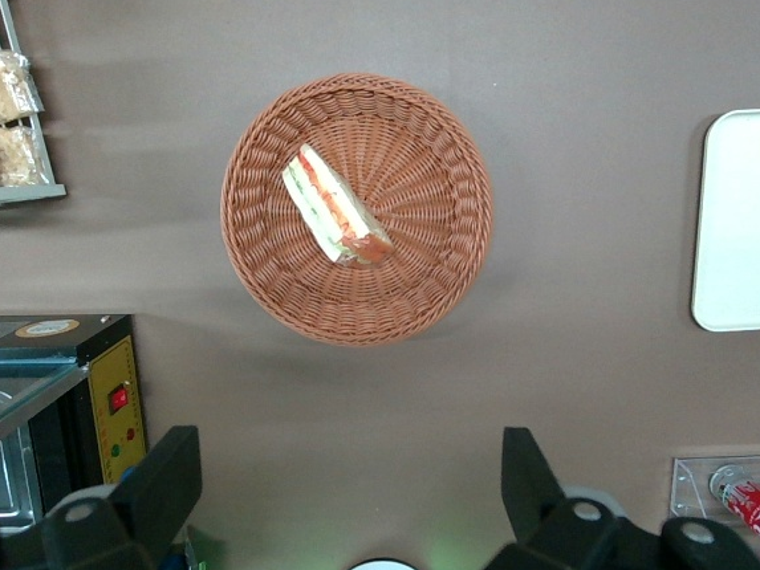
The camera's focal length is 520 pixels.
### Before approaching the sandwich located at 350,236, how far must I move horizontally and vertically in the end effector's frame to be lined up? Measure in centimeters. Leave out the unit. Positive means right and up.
[-2.6, 3.0]

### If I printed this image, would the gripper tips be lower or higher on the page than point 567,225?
lower

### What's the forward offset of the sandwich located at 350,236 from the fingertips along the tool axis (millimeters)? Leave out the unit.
334

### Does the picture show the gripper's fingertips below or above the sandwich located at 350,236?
below

